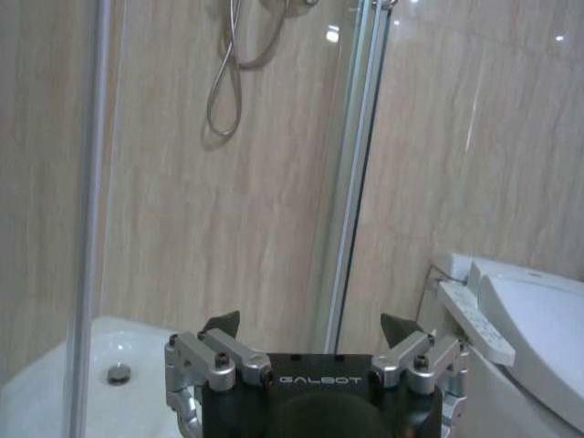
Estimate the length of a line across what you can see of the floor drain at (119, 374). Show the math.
Actual span ≈ 6.6 cm
Edges: (107, 374), (130, 374)
Span in the image = 130 − 107 = 23 px
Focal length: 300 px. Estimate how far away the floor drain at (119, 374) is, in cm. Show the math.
Depth = focal length × actual span / span in the image = 300 × 6.6 / 23 = 86.1 cm
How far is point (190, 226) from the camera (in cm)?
106.5
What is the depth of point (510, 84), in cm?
108.1
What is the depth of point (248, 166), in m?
1.061
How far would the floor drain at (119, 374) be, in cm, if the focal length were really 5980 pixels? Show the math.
Depth = focal length × actual span / span in the image = 5980 × 6.6 / 23 = 1716.0 cm
